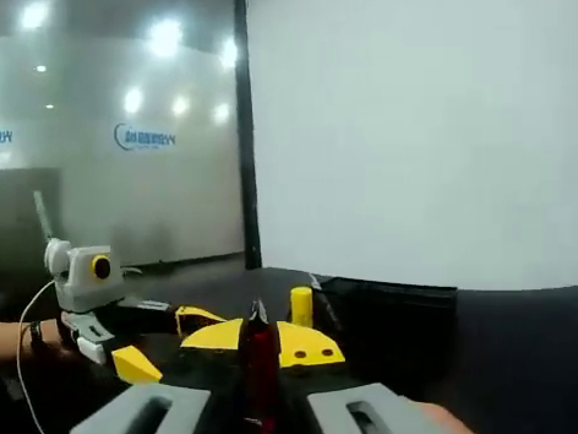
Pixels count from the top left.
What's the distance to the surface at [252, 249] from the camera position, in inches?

42.8 in

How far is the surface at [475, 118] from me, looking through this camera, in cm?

46.4 cm

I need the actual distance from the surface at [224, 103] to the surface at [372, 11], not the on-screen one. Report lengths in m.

0.723 m

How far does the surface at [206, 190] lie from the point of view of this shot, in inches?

38.5 in

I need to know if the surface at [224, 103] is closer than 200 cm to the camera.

yep

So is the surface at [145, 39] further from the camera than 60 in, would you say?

nope

